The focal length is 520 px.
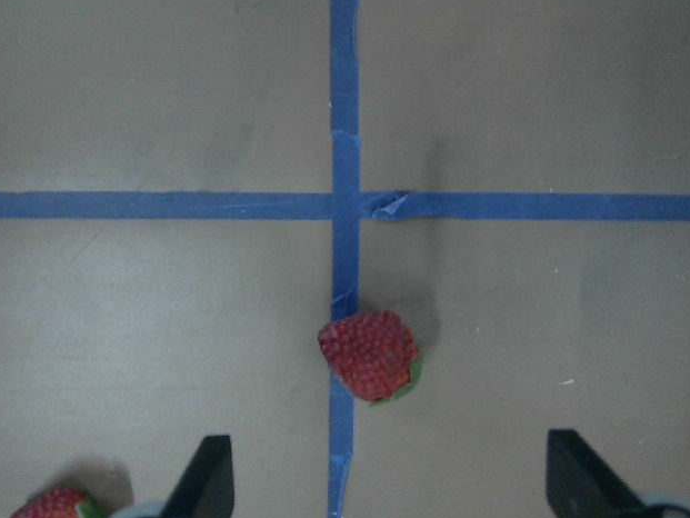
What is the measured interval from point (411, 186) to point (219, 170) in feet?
0.230

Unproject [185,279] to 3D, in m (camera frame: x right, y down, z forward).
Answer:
(-0.060, 0.008, 0.195)

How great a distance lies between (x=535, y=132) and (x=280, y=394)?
0.138m

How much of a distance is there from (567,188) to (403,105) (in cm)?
6.8

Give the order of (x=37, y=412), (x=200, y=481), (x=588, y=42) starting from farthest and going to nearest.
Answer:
(x=37, y=412), (x=588, y=42), (x=200, y=481)

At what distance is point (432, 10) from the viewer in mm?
178

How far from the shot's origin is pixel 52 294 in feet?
0.639

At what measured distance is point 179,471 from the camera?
211 mm

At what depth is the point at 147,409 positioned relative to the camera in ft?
0.672

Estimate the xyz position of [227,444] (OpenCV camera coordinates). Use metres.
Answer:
(-0.032, 0.051, 0.142)

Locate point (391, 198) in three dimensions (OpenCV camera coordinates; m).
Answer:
(0.017, -0.022, 0.190)

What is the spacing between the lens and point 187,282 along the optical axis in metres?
0.195

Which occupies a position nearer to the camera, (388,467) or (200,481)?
(200,481)

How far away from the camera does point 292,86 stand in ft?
0.596

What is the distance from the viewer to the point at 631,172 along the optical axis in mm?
189

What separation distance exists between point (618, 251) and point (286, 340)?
0.131m

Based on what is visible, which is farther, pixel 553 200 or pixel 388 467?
pixel 388 467

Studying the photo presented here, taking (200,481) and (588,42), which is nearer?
(200,481)

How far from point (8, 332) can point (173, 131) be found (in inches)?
3.99

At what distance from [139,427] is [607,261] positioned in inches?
7.63

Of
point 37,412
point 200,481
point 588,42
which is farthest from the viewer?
point 37,412

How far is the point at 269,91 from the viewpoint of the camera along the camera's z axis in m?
0.182

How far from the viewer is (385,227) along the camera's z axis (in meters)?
0.192
